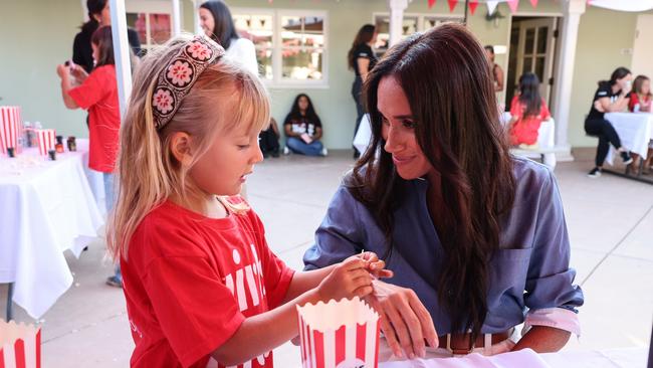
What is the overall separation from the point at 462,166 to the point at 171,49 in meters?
0.71

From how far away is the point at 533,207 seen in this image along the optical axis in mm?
1286

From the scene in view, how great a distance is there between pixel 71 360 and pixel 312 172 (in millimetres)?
4925

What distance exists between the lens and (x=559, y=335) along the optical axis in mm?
1280

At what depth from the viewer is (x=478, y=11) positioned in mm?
9195

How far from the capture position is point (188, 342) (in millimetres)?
905

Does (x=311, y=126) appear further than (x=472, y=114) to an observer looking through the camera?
Yes

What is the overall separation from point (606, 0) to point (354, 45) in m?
3.75

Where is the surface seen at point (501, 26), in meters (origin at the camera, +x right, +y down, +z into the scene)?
(3.21, -2.88, 9.26)

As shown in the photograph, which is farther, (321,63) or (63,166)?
(321,63)

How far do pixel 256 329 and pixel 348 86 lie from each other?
325 inches

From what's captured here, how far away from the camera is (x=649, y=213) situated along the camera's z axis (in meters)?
5.36

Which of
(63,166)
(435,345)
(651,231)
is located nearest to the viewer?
(435,345)

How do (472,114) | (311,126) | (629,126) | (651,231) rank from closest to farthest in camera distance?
(472,114)
(651,231)
(629,126)
(311,126)

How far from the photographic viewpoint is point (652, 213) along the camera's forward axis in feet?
17.6

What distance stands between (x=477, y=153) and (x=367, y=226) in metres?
0.35

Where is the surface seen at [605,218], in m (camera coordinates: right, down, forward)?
(2.82, 0.35, 5.12)

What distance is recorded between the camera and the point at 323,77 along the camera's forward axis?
348 inches

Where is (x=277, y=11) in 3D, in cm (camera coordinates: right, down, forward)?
(-82, -288, 846)

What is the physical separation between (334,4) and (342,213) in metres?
7.82

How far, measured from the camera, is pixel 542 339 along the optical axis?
4.17 feet

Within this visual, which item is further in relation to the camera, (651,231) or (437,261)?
(651,231)

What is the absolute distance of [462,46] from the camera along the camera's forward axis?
46.8 inches
